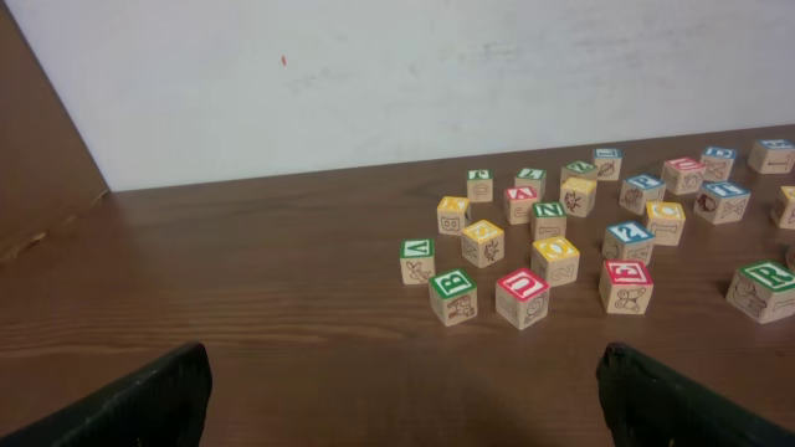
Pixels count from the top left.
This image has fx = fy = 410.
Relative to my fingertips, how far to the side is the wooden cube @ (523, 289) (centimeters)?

right 9.4 cm

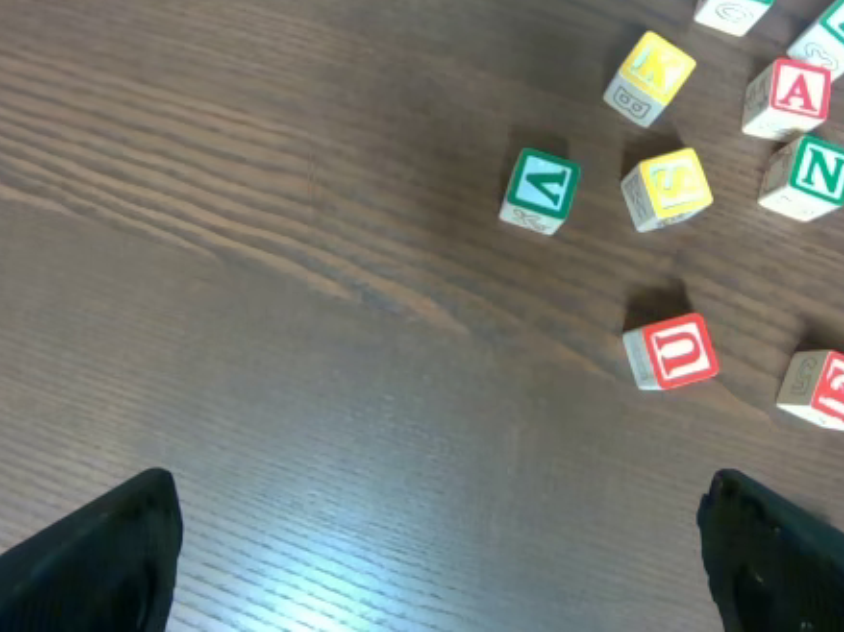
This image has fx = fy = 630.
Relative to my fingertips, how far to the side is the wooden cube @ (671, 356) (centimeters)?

right 11.0 cm

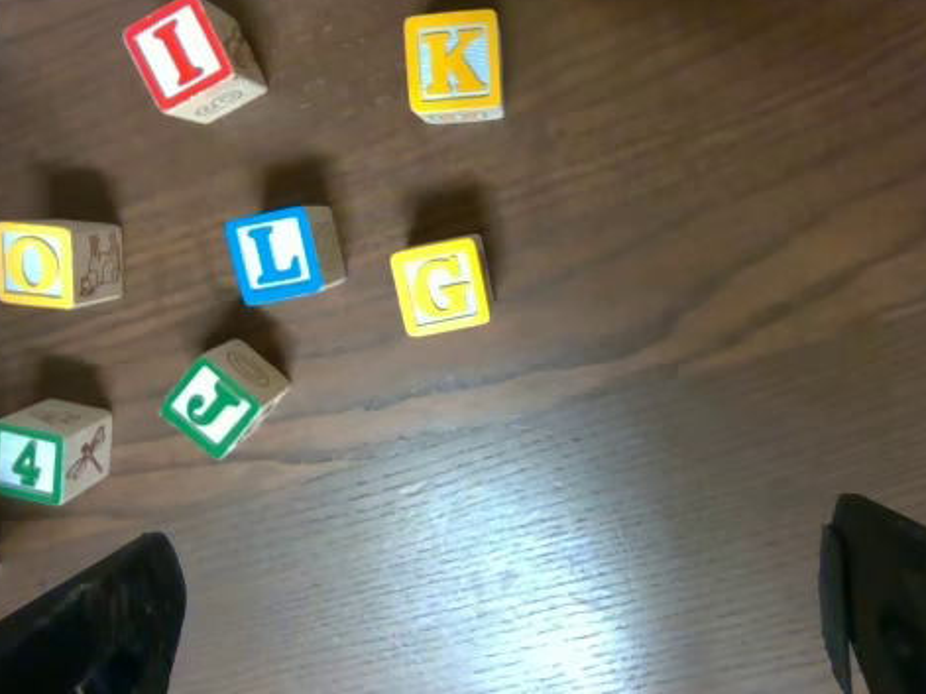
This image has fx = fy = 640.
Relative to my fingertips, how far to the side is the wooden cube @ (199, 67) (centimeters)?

left 9.6 cm

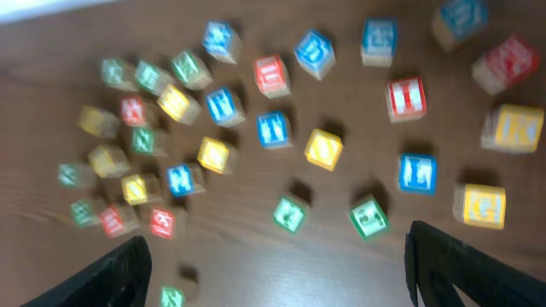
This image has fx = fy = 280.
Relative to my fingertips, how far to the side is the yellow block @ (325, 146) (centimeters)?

right 5.6 cm

